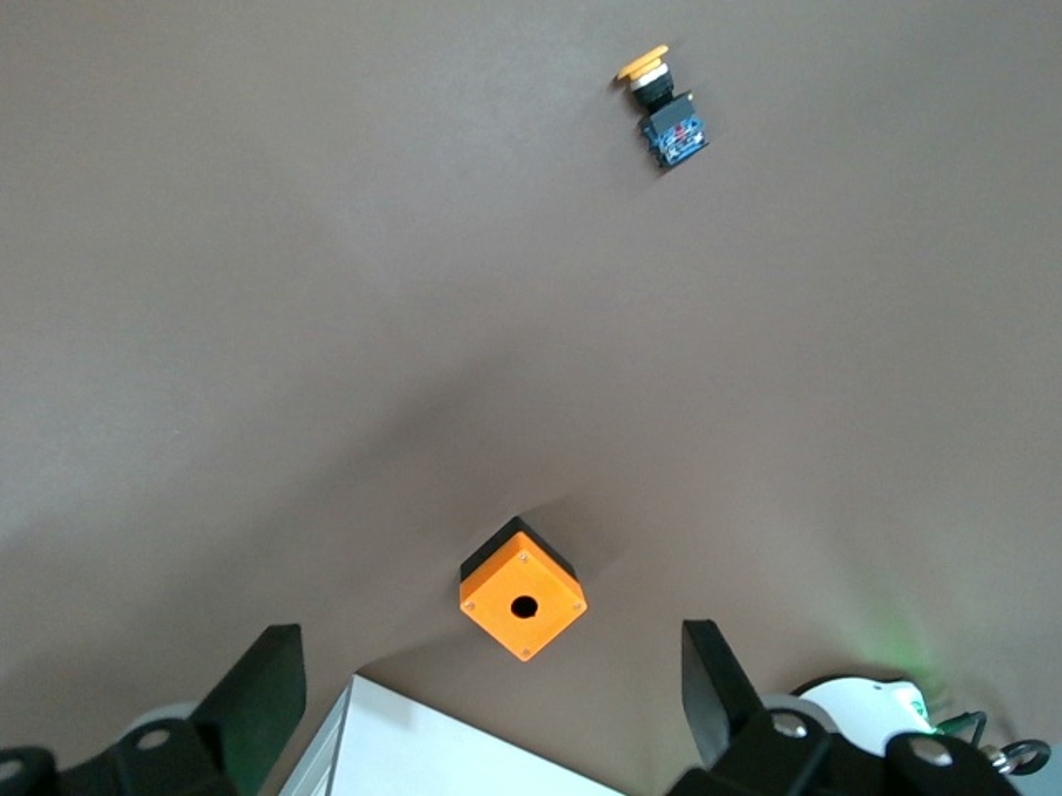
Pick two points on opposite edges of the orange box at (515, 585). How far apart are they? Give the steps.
True size ~ 9.2 cm
Endpoints: (480, 551), (560, 630)
Apparent size = sqrt((560 - 480)**2 + (630 - 551)**2) = 112 px
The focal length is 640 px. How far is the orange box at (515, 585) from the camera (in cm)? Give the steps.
Depth = focal length * true size / apparent size = 640 * 9.2 / 112 = 52.6 cm
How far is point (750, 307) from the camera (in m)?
0.530
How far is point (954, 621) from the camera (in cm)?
64.1
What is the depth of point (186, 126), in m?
0.450
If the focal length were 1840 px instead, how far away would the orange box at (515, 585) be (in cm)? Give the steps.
Depth = focal length * true size / apparent size = 1840 * 9.2 / 112 = 151.1 cm
